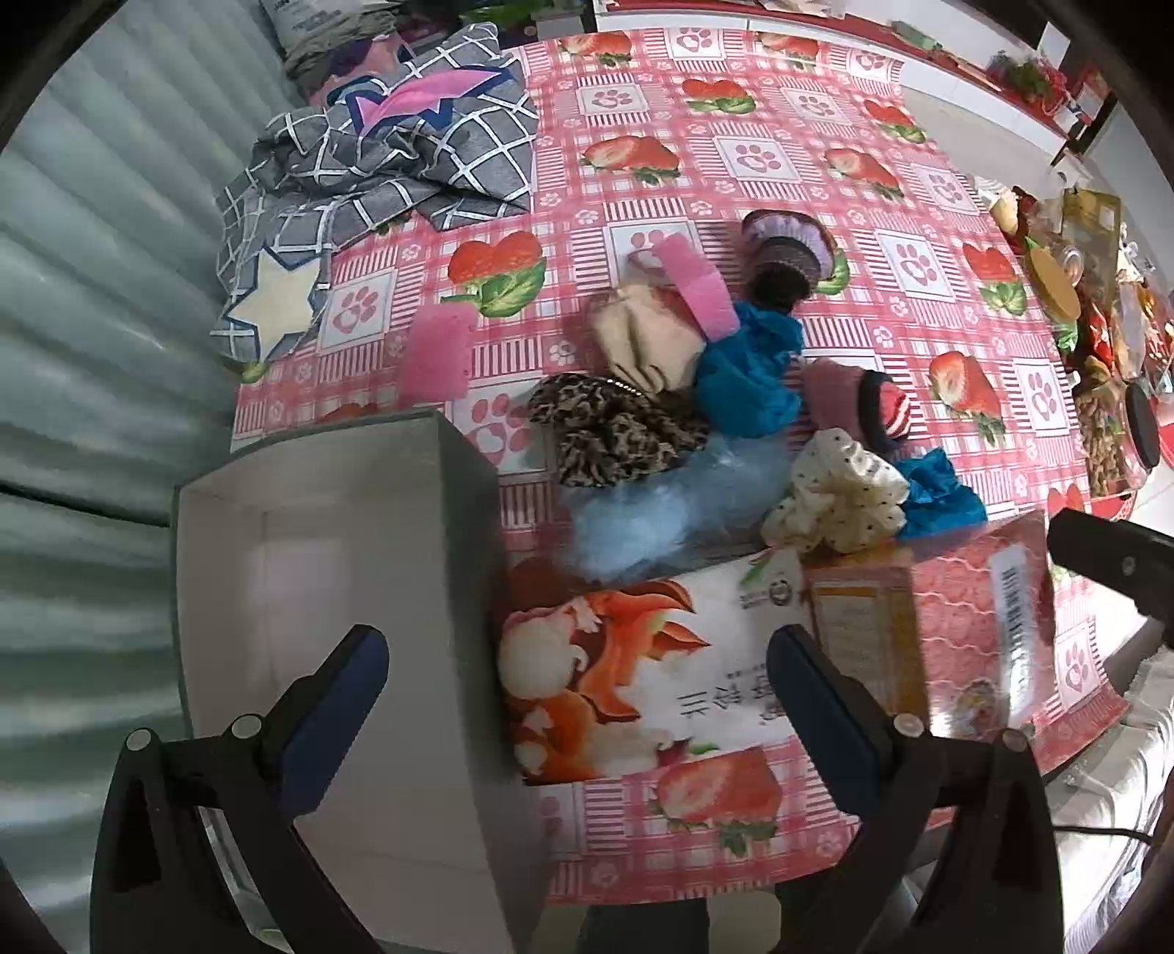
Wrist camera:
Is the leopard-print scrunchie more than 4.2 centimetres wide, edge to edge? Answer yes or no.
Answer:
yes
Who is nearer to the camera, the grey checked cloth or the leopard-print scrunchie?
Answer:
leopard-print scrunchie
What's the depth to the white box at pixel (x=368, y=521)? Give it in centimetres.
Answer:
28.1
